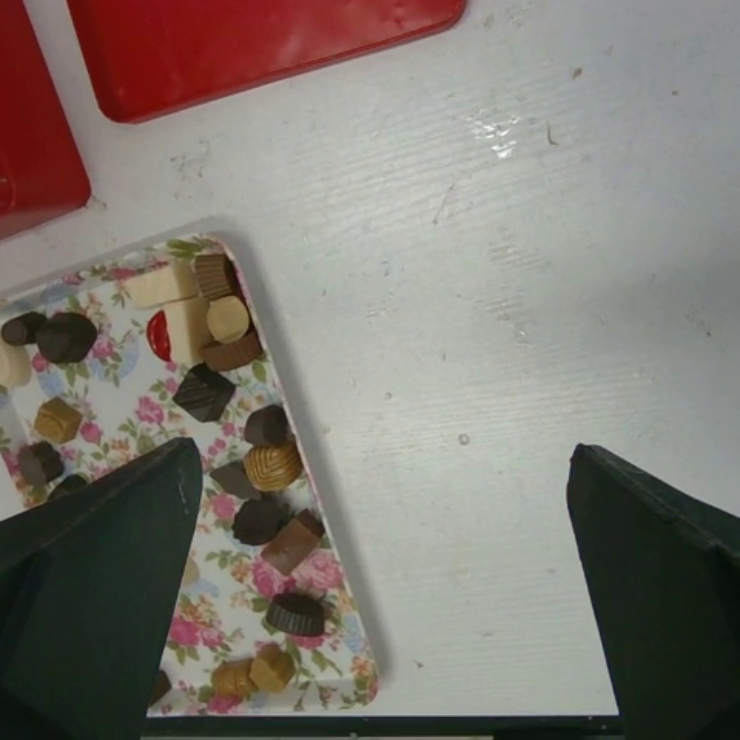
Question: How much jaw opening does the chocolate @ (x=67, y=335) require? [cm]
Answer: 3.4 cm.

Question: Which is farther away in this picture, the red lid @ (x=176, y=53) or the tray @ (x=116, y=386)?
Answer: The tray.

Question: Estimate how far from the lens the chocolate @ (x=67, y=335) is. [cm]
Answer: 39.3 cm.

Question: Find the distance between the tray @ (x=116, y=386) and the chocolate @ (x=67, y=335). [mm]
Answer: 41 mm.

